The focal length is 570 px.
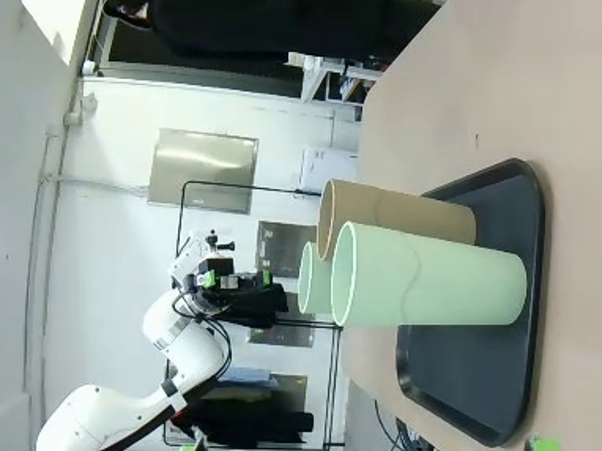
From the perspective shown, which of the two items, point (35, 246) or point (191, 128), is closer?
point (35, 246)

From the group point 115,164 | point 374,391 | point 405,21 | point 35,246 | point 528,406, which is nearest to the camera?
point 528,406

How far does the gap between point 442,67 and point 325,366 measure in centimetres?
376.5

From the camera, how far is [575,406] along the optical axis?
36.9cm

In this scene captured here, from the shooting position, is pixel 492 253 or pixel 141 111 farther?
pixel 141 111

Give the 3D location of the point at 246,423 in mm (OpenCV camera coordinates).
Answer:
(-414, 1420, 3964)

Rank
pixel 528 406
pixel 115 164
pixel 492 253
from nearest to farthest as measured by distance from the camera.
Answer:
pixel 528 406
pixel 492 253
pixel 115 164

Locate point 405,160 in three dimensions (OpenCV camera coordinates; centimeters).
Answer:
(16.1, -10.3, 87.4)

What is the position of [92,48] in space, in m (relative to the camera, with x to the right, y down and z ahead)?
(-1.751, -1.501, 4.436)

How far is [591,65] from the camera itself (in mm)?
400

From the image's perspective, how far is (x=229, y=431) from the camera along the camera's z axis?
3938mm

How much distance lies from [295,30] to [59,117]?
99.61 inches

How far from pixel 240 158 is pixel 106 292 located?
144.0 cm

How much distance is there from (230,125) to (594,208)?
13.836ft

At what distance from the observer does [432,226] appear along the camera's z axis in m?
0.57

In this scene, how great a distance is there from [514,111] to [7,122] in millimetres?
3391

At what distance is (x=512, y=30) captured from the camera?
54.2cm

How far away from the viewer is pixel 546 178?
0.46 m

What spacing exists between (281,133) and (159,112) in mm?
978

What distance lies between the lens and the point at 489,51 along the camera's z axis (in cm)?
59.7

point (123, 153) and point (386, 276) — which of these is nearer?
point (386, 276)

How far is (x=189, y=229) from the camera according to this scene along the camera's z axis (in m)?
4.29

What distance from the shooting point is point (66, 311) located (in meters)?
4.08
